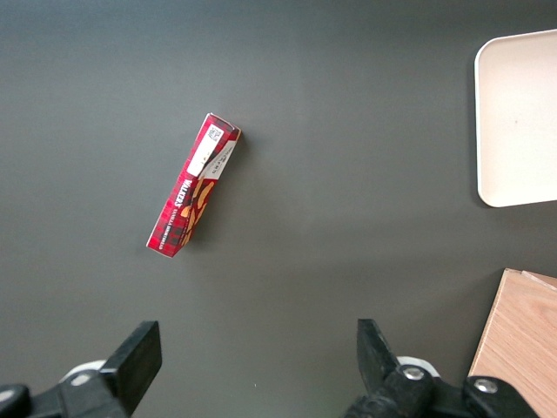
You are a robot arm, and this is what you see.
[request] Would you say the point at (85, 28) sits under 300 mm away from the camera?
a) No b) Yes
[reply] a)
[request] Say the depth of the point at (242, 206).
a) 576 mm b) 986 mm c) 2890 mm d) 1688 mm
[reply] a)
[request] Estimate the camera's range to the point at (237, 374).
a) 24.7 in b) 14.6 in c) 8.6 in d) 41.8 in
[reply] a)
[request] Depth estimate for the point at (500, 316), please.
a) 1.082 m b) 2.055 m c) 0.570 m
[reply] c)
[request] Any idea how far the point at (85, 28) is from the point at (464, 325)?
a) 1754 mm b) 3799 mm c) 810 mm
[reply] c)
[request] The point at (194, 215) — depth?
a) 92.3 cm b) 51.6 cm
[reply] b)
